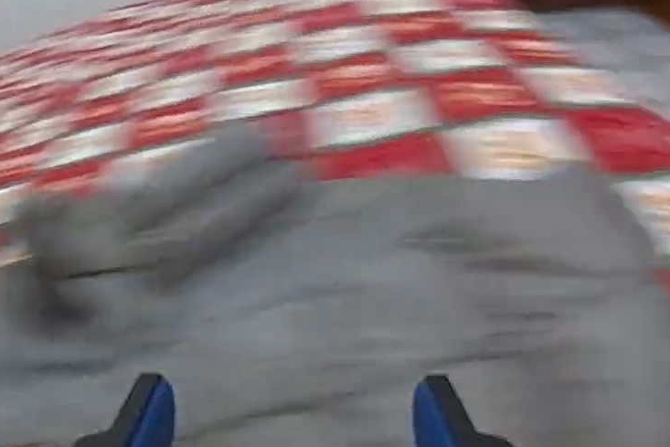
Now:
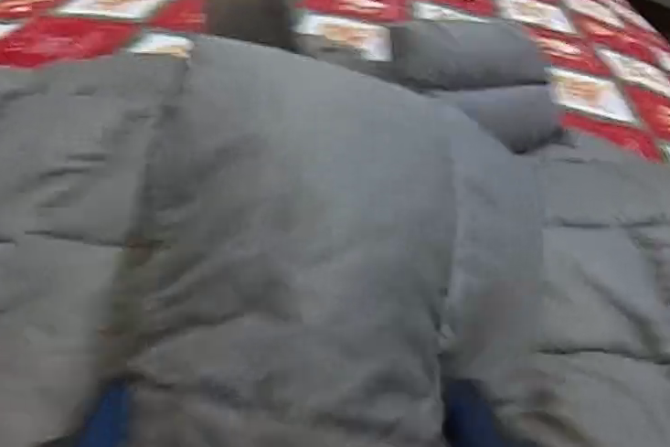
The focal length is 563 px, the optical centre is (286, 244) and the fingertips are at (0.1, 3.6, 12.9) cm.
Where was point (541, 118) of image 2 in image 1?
[256, 201]
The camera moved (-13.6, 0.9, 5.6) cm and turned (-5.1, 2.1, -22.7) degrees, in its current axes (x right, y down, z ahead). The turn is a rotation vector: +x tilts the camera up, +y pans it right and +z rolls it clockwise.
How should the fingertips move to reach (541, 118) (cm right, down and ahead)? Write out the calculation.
Match in image 1: (256, 201)
Lens distortion: too large to triangulate
Depth by eye ≈ 27.7 cm
Right of the camera ≈ 13.8 cm
Down from the camera ≈ -6.9 cm
From the fingertips = (right, down, depth) − fingertips = (13.8, -6.9, 27.7) − (0.1, 3.6, 12.9) = (13.7, -10.5, 14.8) cm
Between the fingers? no
